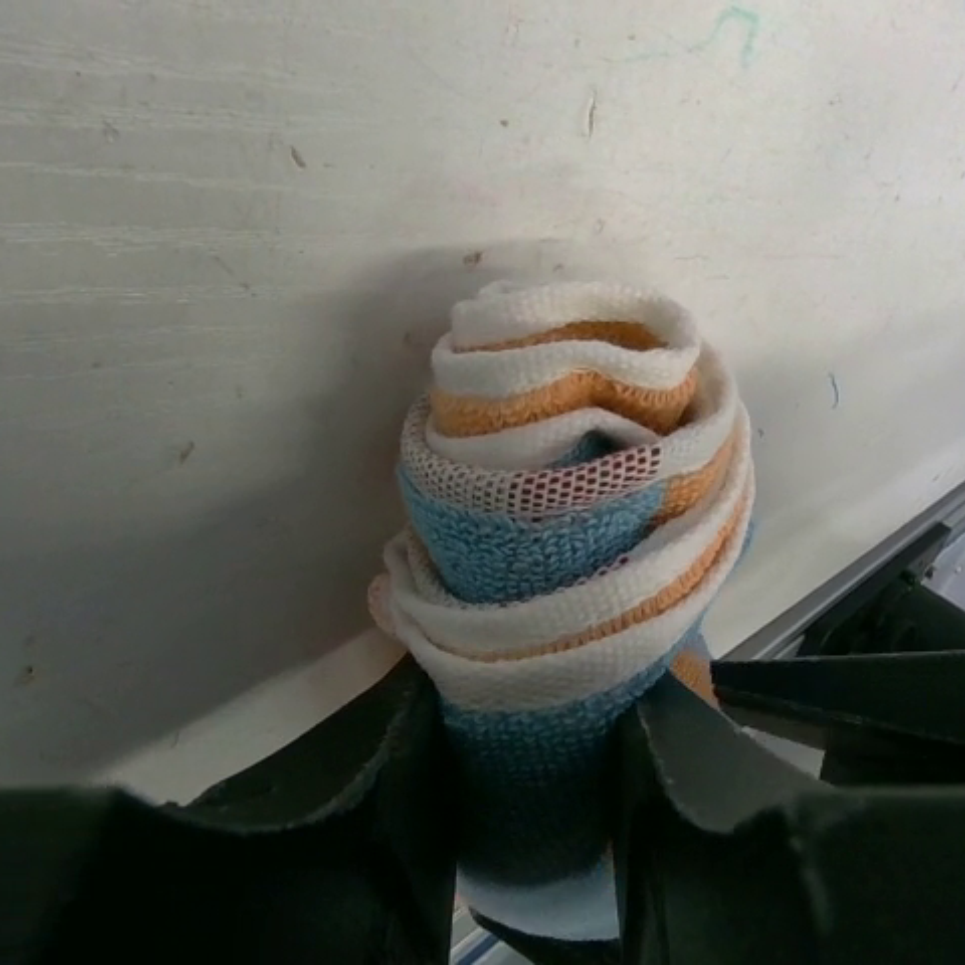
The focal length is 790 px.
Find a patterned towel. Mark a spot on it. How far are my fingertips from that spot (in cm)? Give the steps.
Where the fingertips would meet: pixel (542, 618), depth ≈ 14.8 cm
Patterned towel: pixel (575, 461), depth ≈ 10.1 cm
Ahead = object depth - fingertip depth = 10.1 - 14.8 = -4.7 cm
Right of the fingertips ≈ 0.7 cm
Down from the fingertips ≈ -2.8 cm
Straight-line distance = √(ahead² + right² + down²) = √((-4.7)² + 0.7² + (-2.8)²) = 5.5 cm
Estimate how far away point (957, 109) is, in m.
0.221
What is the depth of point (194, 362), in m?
0.097
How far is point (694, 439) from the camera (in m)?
0.103
